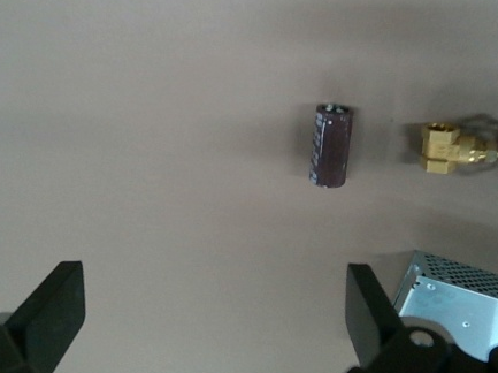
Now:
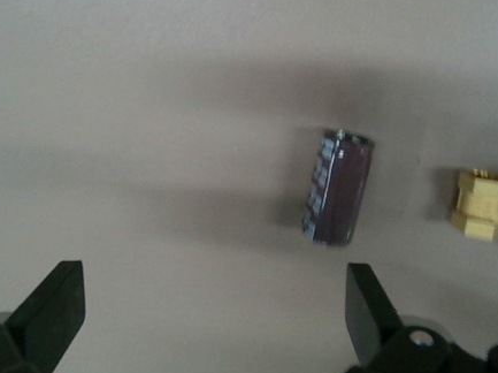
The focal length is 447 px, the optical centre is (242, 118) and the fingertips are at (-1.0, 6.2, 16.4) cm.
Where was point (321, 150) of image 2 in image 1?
[315, 120]
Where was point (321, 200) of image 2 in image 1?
[318, 156]
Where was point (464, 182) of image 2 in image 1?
[424, 134]
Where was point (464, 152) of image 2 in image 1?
[427, 111]
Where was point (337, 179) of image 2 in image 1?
[328, 140]
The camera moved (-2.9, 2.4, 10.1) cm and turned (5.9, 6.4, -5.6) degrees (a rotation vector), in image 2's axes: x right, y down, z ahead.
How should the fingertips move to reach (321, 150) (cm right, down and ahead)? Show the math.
Same point in image 1: (315, 120)
Lens distortion: small
Corrected for the turn = (315, 120) rotated by (-5.9, -6.4, 5.6) degrees = (262, 171)
Shift in x = 262 - 321 = -59 px
Pixels from centre = 262 - 242 = 20 px
Depth = (focal length * move right - pixels from centre * move ahead) / shift = (447 * (-2.9) - 20 * 10.1) / (-59) = (-1296.3 - 202) / (-59) = -1498.3 / (-59) = 25.4 cm
Right of the camera = (x - centre x) * depth / focal length = (321 - 242) * 25.4 / 447 = 4.5 cm
Down from the camera = (y - centre y) * depth / focal length = (150 - 118) * 25.4 / 447 = 1.8 cm
Offset = (right, down, depth) - fingertips = (4.5, 1.8, 25.4) - (-1.0, 6.2, 16.4) = (5.5, -4.4, 9.0) cm
Between the fingers? no
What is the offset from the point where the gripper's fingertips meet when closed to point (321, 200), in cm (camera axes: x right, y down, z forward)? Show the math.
Same point in image 1: (318, 156)
Lens distortion: small
Corrected for the turn = (318, 156) rotated by (-5.9, -6.4, 5.6) degrees = (262, 207)
Shift in x = 262 - 321 = -59 px
Pixels from centre = 262 - 242 = 20 px
Depth = (focal length * move right - pixels from centre * move ahead) / shift = (447 * (-2.9) - 20 * 10.1) / (-59) = (-1296.3 - 202) / (-59) = -1498.3 / (-59) = 25.4 cm
Right of the camera = (x - centre x) * depth / focal length = (321 - 242) * 25.4 / 447 = 4.5 cm
Down from the camera = (y - centre y) * depth / focal length = (200 - 118) * 25.4 / 447 = 4.7 cm
Offset = (right, down, depth) - fingertips = (4.5, 4.7, 25.4) - (-1.0, 6.2, 16.4) = (5.5, -1.5, 9.0) cm
Between the fingers? no
